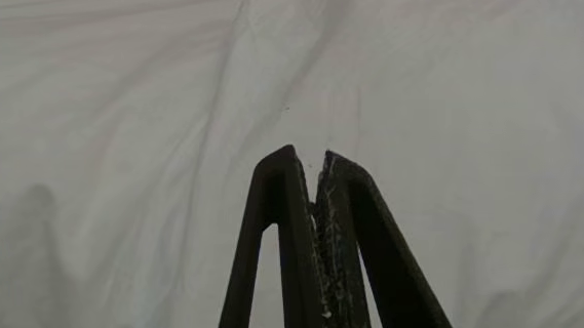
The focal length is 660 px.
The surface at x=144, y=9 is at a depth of 558 millimetres.
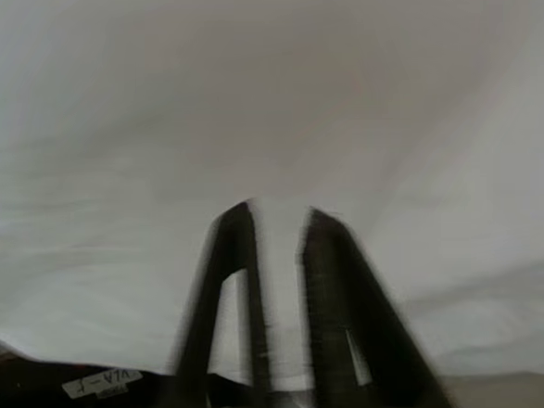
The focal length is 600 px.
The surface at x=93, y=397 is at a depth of 695 millimetres.
